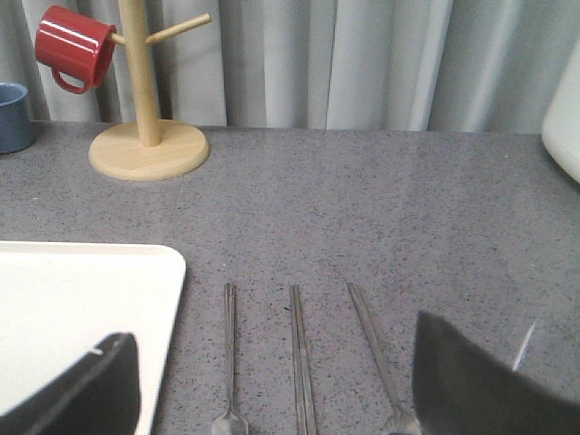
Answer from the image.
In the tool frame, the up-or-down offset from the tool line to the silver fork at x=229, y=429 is 17.4 cm down.
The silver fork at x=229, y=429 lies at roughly 33.7 cm from the camera.
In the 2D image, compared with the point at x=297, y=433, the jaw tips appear higher.
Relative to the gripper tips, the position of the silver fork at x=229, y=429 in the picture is lower.
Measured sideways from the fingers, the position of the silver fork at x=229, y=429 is 3.2 cm to the left.
